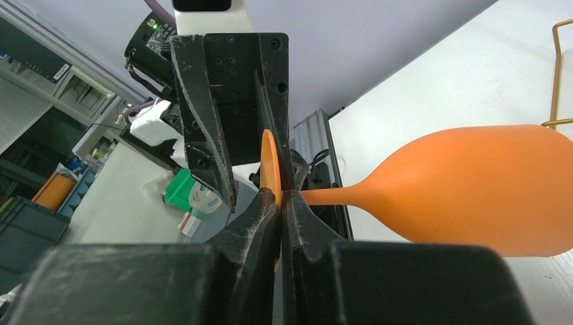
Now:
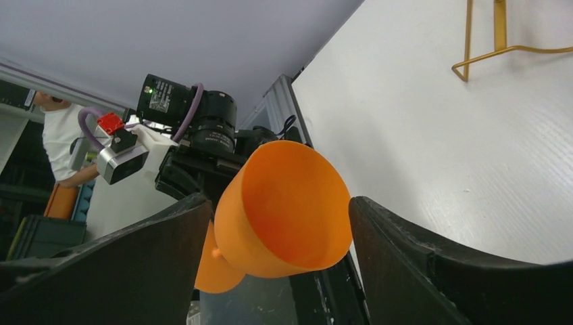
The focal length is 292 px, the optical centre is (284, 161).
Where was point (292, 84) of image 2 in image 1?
[329, 121]
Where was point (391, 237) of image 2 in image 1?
on the gripper
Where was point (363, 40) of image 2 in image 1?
[419, 88]
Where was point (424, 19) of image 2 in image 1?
[496, 76]
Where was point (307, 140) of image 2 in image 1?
[336, 180]
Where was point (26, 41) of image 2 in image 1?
[78, 12]
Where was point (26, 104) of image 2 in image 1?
[55, 77]
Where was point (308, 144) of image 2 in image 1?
[337, 184]
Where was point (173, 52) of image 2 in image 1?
hidden
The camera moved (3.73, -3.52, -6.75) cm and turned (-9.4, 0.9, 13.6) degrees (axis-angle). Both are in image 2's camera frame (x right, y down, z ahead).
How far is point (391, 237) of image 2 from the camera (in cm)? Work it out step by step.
Match in image 1: it moves with the camera, so can't triangulate
Depth by eye: about 9.1 cm
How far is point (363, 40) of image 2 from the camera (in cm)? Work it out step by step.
Match in image 1: (419, 88)
Lens distortion: small
Corrected for the turn = (419, 88) rotated by (9.4, -0.9, -13.6) degrees = (394, 4)
Parallax in y = 4 - 40 = -36 px
Pixels from centre = 4 - 161 = -157 px
Depth = (focal length * move down - pixels from centre * move ahead) / parallax = (292 * (-3.52) - (-157) * (-6.75)) / (-36) = (-1027.84 - 1059.75) / (-36) = -2087.59 / (-36) = 58.0 cm
